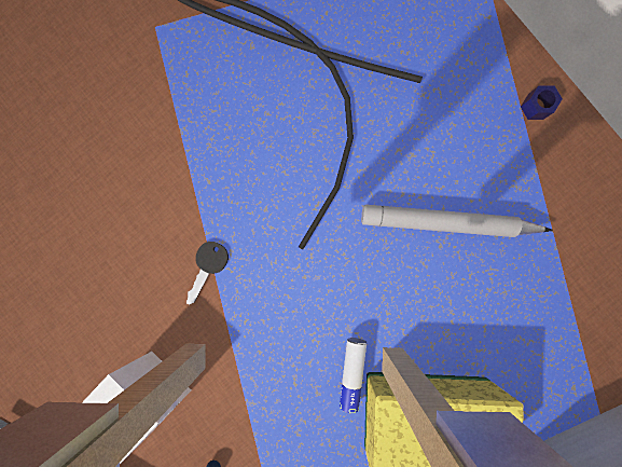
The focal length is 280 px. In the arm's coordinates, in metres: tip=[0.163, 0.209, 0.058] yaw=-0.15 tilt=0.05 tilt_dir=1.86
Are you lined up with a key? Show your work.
Key: at (207, 265)
Going straight down, the gripper lands at: (305, 318)
Error right in the picture ≈ -0.076 m
Error up in the picture ≈ 0.038 m
Picture right, in the arm's axes = (cos(yaw), sin(yaw)) = (cos(-0.15), sin(-0.15)) = (0.989, -0.149)
Picture up, in the arm's axes = (-sin(yaw), cos(yaw)) = (0.149, 0.989)
Move = error right × picture right + error up × picture up = -0.076 × (0.989, -0.149) + 0.038 × (0.149, 0.989) = (-0.070, 0.049) m
Target = tip + move = (0.163, 0.209) + (-0.070, 0.049) = (0.093, 0.258) m
Length of the move = √((-0.070)² + 0.049²) = 0.085 m
Lined up (within 0.02 m)? 0.085 ≥ 0.02, so no
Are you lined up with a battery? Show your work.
Battery: at (353, 374)
Going straight down, the gripper lands at: (305, 318)
Error right in the picture ≈ 0.035 m
Error up in the picture ≈ -0.036 m
Picture right, in the arm's axes = (cos(yaw), sin(yaw)) = (cos(-0.15), sin(-0.15)) = (0.989, -0.149)
Picture up, in the arm's axes = (-sin(yaw), cos(yaw)) = (0.149, 0.989)
Move = error right × picture right + error up × picture up = 0.035 × (0.989, -0.149) + (-0.036) × (0.149, 0.989) = (0.029, -0.041) m
Target = tip + move = (0.163, 0.209) + (0.029, -0.041) = (0.192, 0.168) m
Length of the move = √(0.029² + (-0.041)²) = 0.050 m
Lined up (within 0.02 m)? 0.050 ≥ 0.02, so no
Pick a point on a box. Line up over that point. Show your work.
Box: at (618, 455)
Going straight down, the gripper lands at: (305, 318)
Error right in the picture ≈ 0.199 m
Error up in the picture ≈ -0.074 m
Picture right, in the arm's axes = (cos(yaw), sin(yaw)) = (cos(-0.15), sin(-0.15)) = (0.989, -0.149)
Picture up, in the arm's axes = (-sin(yaw), cos(yaw)) = (0.149, 0.989)
Move = error right × picture right + error up × picture up = 0.199 × (0.989, -0.149) + (-0.074) × (0.149, 0.989) = (0.186, -0.103) m
Target = tip + move = (0.163, 0.209) + (0.186, -0.103) = (0.349, 0.106) m
Length of the move = √(0.186² + (-0.103)²) = 0.213 m
Lined up already (within 0.02 m)? 0.213 ≥ 0.02, so no
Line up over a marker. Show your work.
Marker: at (448, 221)
Going straight down, the gripper lands at: (305, 318)
Error right in the picture ≈ 0.100 m
Error up in the picture ≈ 0.073 m
Picture right, in the arm's axes = (cos(yaw), sin(yaw)) = (cos(-0.15), sin(-0.15)) = (0.989, -0.149)
Picture up, in the arm's axes = (-sin(yaw), cos(yaw)) = (0.149, 0.989)
Move = error right × picture right + error up × picture up = 0.100 × (0.989, -0.149) + 0.073 × (0.149, 0.989) = (0.110, 0.057) m
Target = tip + move = (0.163, 0.209) + (0.110, 0.057) = (0.273, 0.266) m
Length of the move = √(0.110² + 0.057²) = 0.124 m
Lined up already (within 0.02 m)? 0.124 ≥ 0.02, so no
